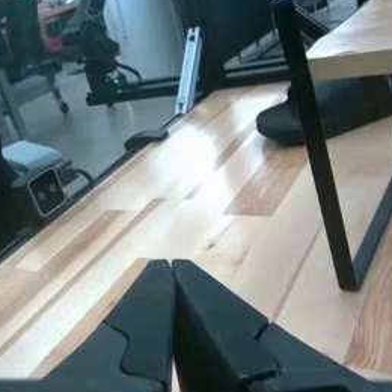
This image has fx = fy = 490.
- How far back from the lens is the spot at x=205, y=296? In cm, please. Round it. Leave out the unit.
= 9
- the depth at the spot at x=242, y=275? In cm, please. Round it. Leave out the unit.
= 36
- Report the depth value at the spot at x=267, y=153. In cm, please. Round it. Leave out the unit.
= 55
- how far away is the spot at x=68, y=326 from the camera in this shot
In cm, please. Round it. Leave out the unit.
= 34
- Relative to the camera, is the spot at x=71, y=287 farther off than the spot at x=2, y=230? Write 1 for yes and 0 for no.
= 0
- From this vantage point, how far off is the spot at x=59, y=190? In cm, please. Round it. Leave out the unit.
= 51
